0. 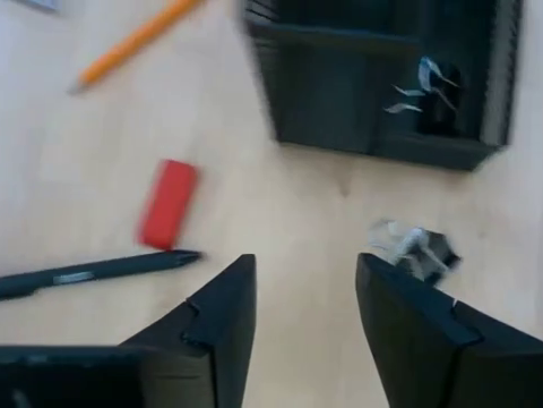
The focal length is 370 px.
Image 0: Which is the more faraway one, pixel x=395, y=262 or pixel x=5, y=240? Pixel x=5, y=240.
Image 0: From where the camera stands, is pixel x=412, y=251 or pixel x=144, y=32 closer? Pixel x=412, y=251.
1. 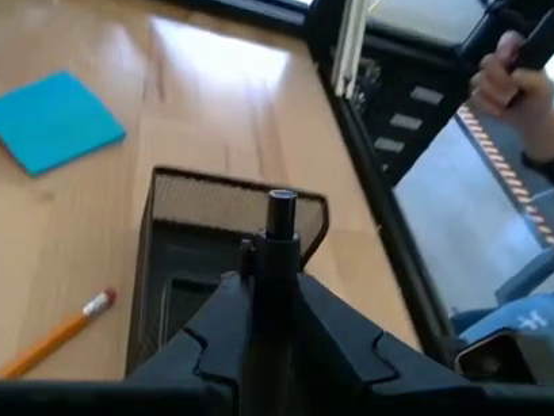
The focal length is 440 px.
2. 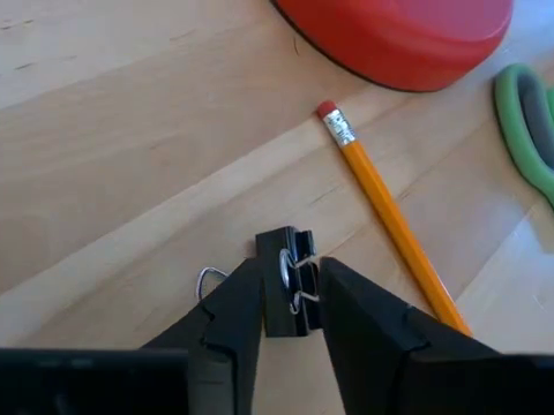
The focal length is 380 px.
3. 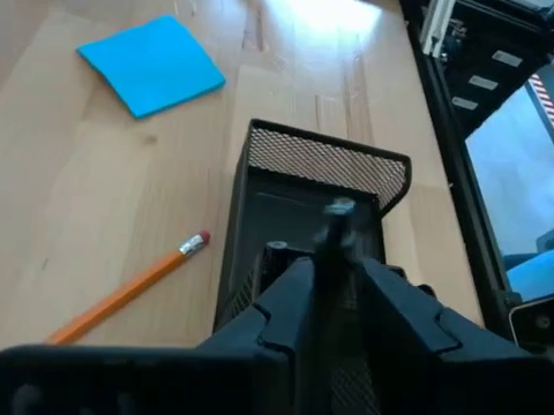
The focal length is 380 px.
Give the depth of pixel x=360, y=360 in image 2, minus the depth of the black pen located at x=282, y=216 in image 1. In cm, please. -3.6 cm.
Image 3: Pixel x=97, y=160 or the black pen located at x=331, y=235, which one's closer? The black pen located at x=331, y=235.
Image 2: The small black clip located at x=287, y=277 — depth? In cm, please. 10.9 cm.
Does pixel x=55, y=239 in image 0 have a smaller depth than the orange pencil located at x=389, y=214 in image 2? No.
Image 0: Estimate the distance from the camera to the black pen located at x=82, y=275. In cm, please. 20.0 cm.
